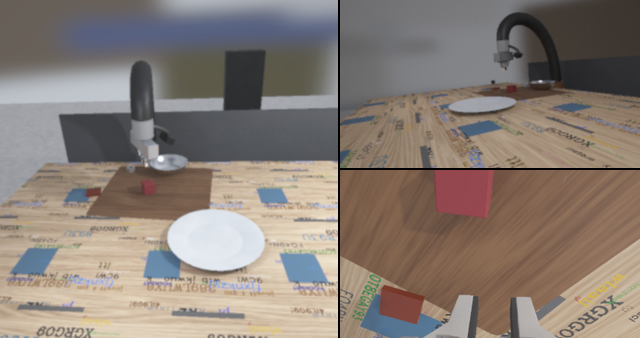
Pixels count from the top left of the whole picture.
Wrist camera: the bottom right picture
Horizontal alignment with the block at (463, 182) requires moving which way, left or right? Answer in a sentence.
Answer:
To grasp the block at (463, 182), the jaws have to slide left.
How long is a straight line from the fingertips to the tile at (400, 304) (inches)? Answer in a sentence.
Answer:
The tile at (400, 304) lies roughly 9.2 inches from the fingertips.
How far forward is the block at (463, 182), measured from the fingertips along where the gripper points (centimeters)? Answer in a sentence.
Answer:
Measured along the approach axis, the fingertips are short of the block at (463, 182) by 8.8 centimeters.
